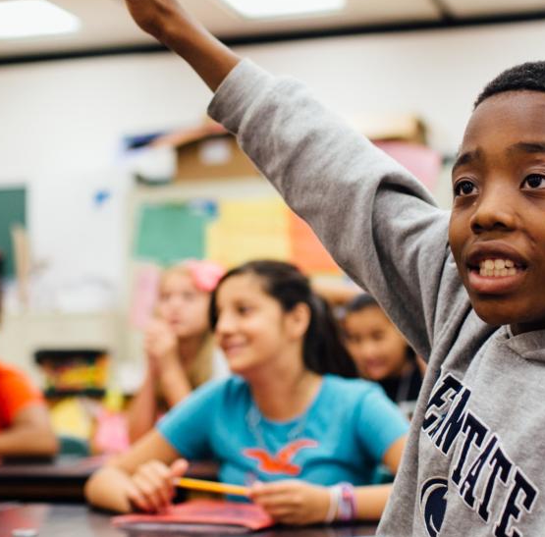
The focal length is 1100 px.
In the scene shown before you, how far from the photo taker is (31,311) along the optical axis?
17.3ft

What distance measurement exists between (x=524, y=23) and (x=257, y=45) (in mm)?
1224

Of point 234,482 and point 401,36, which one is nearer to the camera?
point 234,482

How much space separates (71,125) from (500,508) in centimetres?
484

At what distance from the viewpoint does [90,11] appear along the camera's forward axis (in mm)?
4655

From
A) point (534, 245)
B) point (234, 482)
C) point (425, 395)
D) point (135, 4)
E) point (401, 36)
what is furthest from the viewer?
point (401, 36)

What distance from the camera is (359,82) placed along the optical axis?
4.95 metres

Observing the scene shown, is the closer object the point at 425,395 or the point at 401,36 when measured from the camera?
the point at 425,395

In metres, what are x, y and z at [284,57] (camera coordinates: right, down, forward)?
(0.05, -0.98, 5.04)

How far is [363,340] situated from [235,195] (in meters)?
1.59

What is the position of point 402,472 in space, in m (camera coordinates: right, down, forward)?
(0.11, 0.18, 0.98)

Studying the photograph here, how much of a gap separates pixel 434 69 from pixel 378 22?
1.07 feet

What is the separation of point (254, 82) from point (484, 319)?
44 centimetres

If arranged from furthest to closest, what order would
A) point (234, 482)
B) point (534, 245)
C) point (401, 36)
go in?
point (401, 36)
point (234, 482)
point (534, 245)

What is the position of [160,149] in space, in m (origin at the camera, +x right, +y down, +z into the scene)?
(-0.53, -0.57, 5.21)

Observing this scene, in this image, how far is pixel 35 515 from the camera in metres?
2.30

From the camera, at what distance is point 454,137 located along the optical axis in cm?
481

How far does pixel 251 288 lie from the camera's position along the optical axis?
258cm

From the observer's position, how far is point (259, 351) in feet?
8.05

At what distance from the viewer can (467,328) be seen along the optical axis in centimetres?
97

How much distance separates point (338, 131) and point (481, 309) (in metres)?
0.35

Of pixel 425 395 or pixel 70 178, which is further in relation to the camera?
pixel 70 178

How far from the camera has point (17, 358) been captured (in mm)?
5272
